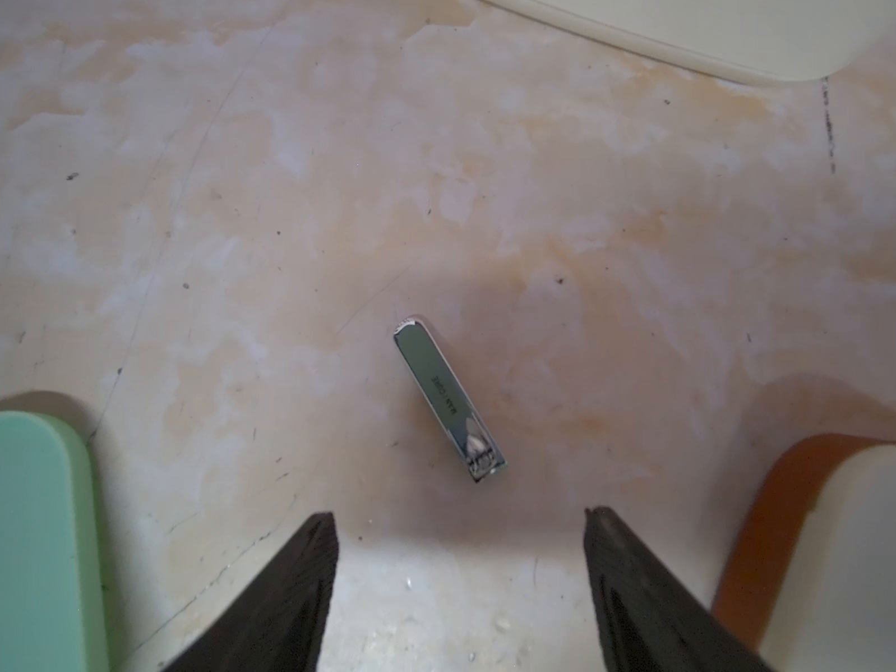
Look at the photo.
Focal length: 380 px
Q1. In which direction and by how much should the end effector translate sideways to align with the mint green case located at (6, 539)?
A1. left: 5.9in

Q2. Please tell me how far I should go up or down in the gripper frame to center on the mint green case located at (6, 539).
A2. down: 1.0in

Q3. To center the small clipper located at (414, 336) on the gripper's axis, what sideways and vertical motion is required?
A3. left: 0.6in; up: 0.9in

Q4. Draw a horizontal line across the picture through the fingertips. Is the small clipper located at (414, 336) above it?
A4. yes

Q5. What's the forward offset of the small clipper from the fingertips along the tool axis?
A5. 2.4in

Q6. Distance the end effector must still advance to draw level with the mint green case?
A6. 0.8in

